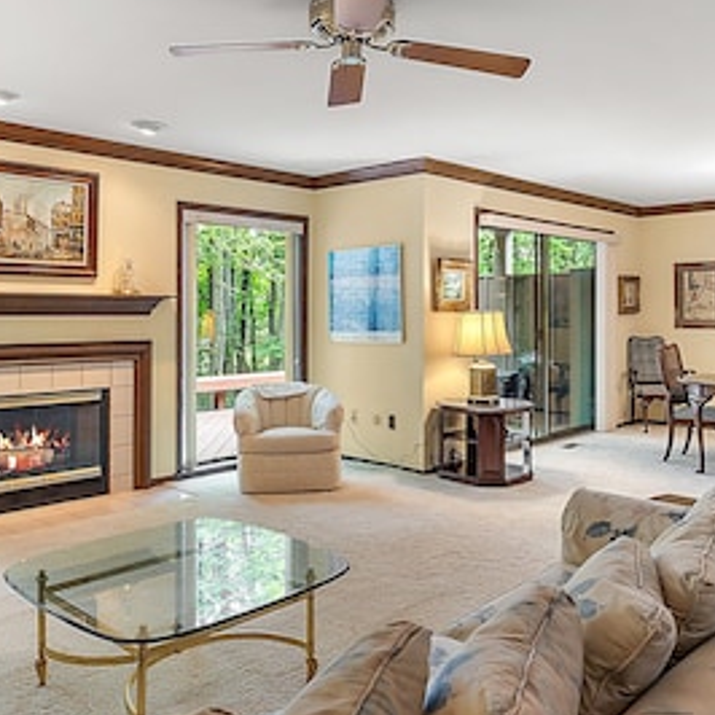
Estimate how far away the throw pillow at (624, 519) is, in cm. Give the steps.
Endpoints: (565, 503), (681, 518)
Physical size: about 36.5 cm
Apparent size = sqrt((681 - 565)^2 + (518 - 503)^2) = 117 px
Focal length: about 830 px
Distance from the camera = focal length * physical size / apparent size = 830 * 36.5 / 117 = 258.9 cm
